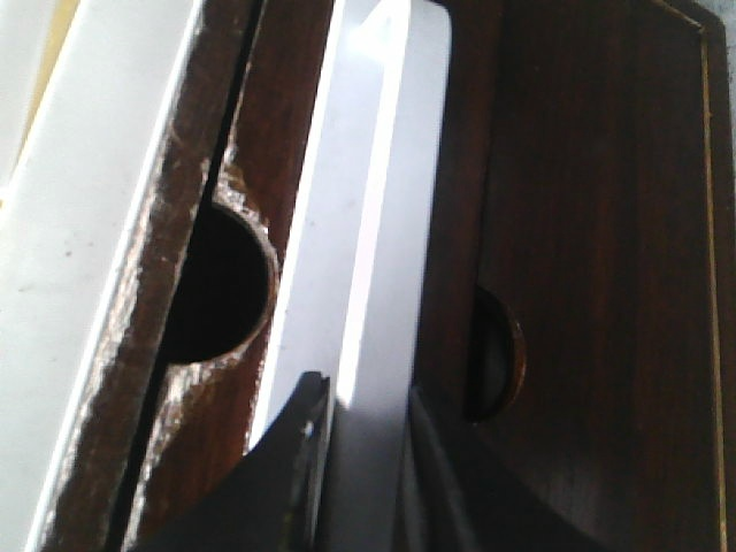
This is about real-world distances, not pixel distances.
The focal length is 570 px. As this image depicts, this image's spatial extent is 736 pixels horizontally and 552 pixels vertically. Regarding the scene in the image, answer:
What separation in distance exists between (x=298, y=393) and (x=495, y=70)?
0.437 feet

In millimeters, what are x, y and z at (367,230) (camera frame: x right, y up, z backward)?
(0, 4, -113)

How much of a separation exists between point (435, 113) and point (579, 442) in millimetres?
118

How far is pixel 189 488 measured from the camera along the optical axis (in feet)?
0.416

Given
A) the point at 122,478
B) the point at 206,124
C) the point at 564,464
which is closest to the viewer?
the point at 122,478

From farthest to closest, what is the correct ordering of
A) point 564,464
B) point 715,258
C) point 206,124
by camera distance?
point 715,258
point 564,464
point 206,124

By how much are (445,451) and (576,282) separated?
0.126 metres

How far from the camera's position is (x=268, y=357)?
0.430 feet

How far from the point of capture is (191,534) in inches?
2.43

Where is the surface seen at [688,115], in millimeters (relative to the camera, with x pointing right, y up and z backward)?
(132, 57, -236)

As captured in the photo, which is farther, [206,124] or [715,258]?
[715,258]

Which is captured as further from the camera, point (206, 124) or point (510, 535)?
point (206, 124)

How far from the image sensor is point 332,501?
0.095 meters

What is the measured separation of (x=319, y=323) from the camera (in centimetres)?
13.1

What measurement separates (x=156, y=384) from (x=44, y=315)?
0.096 ft

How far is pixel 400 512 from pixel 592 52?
0.623 ft

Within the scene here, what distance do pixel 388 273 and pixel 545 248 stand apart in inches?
3.90

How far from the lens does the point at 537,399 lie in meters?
0.177

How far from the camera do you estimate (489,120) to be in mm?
179

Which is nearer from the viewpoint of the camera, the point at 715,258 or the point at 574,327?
the point at 574,327

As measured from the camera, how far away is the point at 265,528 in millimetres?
64

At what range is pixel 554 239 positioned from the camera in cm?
19.4

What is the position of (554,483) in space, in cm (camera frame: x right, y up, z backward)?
(5.6, -7.0, -17.3)
